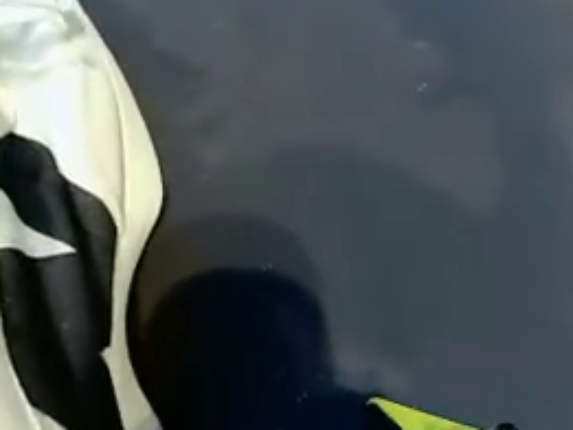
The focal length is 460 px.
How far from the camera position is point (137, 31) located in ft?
0.60

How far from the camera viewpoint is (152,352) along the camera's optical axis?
0.523ft

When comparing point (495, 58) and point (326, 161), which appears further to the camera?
point (495, 58)

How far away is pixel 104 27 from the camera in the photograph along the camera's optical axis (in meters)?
0.18

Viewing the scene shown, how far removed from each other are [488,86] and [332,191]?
97mm

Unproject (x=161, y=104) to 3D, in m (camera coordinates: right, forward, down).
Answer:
(-0.049, 0.178, -0.045)

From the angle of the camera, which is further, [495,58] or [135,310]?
[495,58]

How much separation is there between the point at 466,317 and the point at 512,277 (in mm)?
29

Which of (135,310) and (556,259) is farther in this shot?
(556,259)

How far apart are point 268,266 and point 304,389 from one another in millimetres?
48

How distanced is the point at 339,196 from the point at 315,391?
7.5cm

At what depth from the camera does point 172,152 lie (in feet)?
0.57

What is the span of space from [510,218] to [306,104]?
10.2cm

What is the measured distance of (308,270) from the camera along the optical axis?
172 mm

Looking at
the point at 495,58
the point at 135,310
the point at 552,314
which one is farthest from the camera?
the point at 495,58

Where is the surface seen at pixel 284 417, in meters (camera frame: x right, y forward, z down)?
(0.001, 0.161, 0.075)

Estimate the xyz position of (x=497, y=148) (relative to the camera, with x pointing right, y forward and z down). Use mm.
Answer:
(97, 194, -31)

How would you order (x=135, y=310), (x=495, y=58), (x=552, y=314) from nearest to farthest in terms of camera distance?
1. (x=135, y=310)
2. (x=552, y=314)
3. (x=495, y=58)

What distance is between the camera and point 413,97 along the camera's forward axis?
0.631ft

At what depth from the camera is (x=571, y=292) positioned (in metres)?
0.19

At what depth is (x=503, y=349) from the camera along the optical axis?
0.18 m

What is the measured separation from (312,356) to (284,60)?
120 millimetres

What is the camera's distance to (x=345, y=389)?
0.17m
